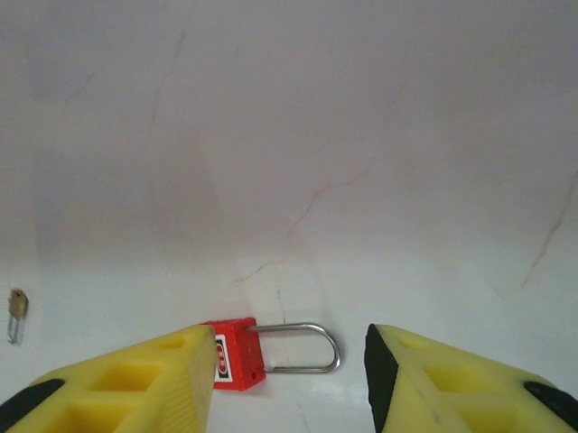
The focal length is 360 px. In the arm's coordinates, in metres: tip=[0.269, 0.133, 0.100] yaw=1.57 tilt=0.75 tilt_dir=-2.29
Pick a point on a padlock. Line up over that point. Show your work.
Padlock: at (241, 370)
Spot straight below the gripper: (401, 288)
Error right in the picture ≈ -0.086 m
Error up in the picture ≈ -0.054 m
Picture right, in the arm's axes = (cos(yaw), sin(yaw)) = (cos(1.57), sin(1.57)) = (0.001, 1.000)
Picture up, in the arm's axes = (-sin(yaw), cos(yaw)) = (-1.000, 0.001)
Move = error right × picture right + error up × picture up = -0.086 × (0.001, 1.000) + (-0.054) × (-1.000, 0.001) = (0.054, -0.086) m
Target = tip + move = (0.269, 0.133) + (0.054, -0.086) = (0.323, 0.047) m
Length of the move = √(0.054² + (-0.086)²) = 0.102 m
Lined up to begin with (within 0.02 m)? 0.102 ≥ 0.02, so no
